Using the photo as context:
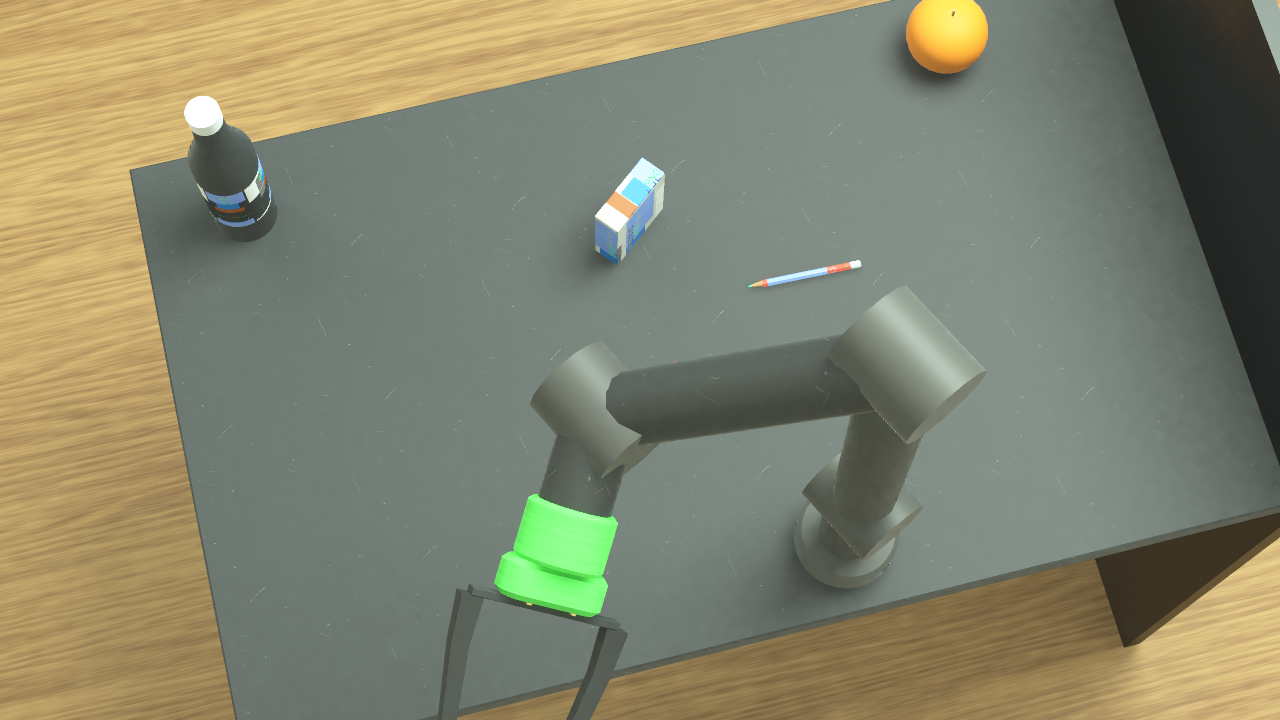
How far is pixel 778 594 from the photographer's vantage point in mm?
1919

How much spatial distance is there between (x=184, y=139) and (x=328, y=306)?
88.8cm

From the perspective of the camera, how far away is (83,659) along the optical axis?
2.580m

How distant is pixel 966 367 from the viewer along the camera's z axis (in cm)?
135.0

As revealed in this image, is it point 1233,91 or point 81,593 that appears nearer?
point 1233,91

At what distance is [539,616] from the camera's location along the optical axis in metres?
1.909

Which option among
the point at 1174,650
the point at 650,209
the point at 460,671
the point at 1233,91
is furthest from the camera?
the point at 1174,650

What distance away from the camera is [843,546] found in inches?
72.85

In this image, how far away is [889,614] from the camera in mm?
2612

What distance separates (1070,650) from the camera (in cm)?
260.1

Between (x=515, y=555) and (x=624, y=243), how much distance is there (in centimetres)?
54.6

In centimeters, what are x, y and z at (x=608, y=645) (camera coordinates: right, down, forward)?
(-2.3, 20.7, 152.7)

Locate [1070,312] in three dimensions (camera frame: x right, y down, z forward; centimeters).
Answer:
(40.9, -4.5, 200.7)

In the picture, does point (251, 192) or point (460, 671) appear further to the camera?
point (251, 192)

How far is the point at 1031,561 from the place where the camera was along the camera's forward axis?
6.338 feet

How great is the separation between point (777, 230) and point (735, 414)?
625 mm

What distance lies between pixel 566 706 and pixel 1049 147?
3.107ft
